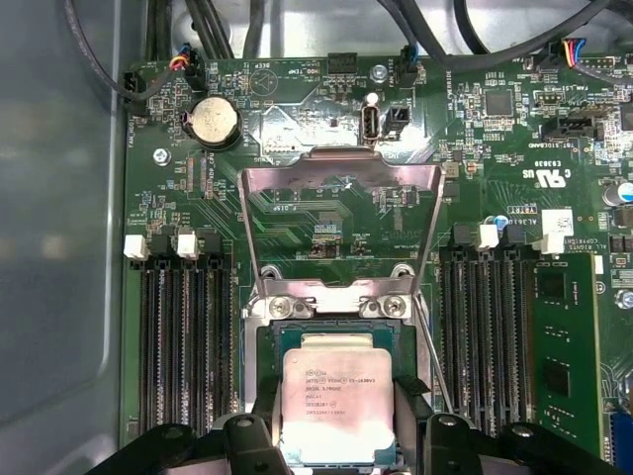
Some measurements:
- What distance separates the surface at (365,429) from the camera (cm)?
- About 15.1 centimeters.
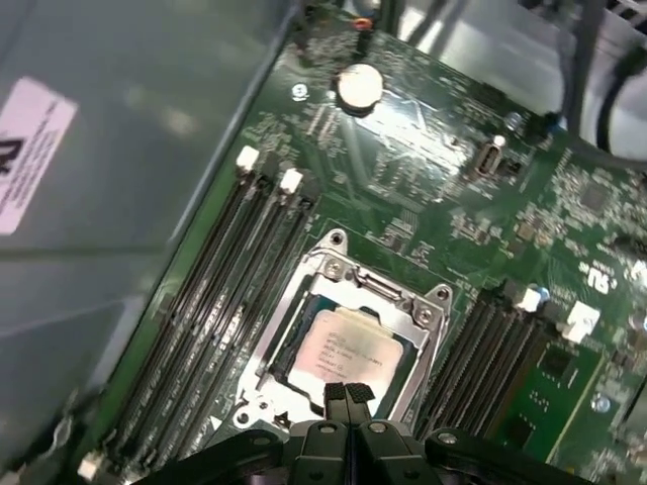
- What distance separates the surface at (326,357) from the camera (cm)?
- About 17.9 centimeters.
